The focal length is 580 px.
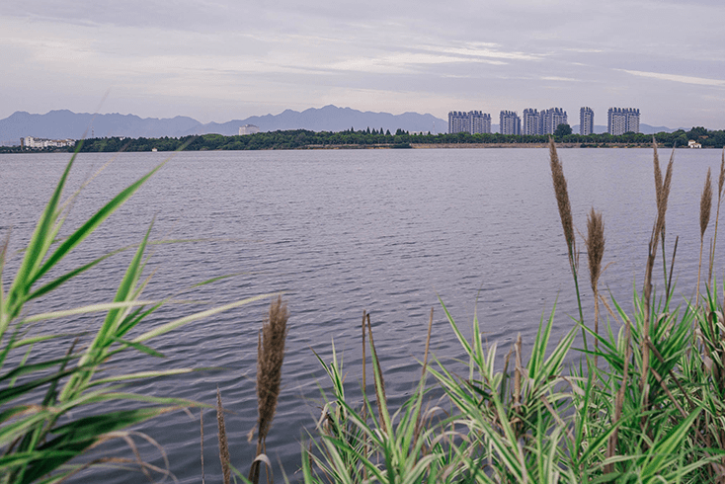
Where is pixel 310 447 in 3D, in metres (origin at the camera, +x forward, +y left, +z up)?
(7.87, 0.68, -2.78)

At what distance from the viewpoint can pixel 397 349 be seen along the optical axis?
13341mm

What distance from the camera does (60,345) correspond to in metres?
13.5

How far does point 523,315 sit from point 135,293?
14270 millimetres

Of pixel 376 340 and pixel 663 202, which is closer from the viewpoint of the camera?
pixel 663 202

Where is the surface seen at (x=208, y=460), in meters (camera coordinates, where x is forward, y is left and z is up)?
(9.18, 2.35, -3.39)

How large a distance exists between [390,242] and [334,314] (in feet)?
38.6

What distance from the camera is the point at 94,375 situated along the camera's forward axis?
7.88 ft

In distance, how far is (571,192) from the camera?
4927 centimetres

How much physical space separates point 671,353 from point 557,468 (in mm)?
1484

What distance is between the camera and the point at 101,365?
7.04 ft

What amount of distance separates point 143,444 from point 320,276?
11.2 meters

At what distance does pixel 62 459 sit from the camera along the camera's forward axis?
6.43 ft

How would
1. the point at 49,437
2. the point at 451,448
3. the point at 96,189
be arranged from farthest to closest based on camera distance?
the point at 96,189 → the point at 451,448 → the point at 49,437

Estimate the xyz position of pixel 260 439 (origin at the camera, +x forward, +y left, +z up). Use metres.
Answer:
(2.68, 0.46, -0.90)

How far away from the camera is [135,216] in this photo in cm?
3813

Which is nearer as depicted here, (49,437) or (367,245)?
(49,437)

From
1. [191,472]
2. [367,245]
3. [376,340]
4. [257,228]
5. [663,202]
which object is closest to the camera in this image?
[663,202]

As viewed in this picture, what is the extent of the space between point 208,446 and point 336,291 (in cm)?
923

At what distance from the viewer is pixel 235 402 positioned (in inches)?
421

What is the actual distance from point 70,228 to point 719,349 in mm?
35356

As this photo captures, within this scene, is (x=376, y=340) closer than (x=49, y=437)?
No

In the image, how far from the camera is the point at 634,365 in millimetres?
3860
